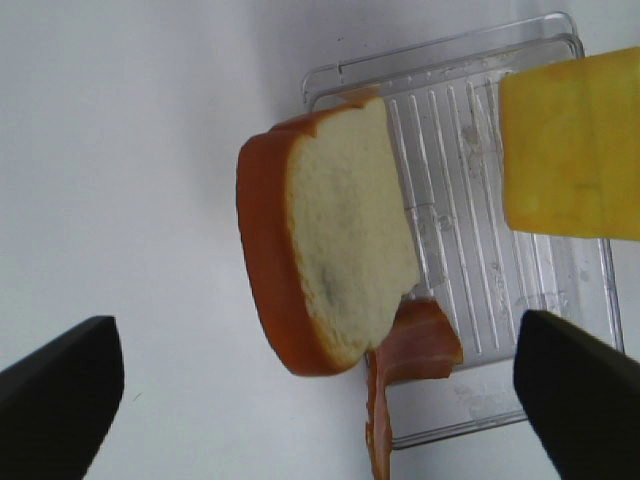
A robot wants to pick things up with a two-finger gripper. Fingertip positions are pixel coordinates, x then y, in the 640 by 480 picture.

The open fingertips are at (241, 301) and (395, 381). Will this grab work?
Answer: No

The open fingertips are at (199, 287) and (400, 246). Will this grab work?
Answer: Yes

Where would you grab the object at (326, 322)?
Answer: [[219, 233], [423, 239]]

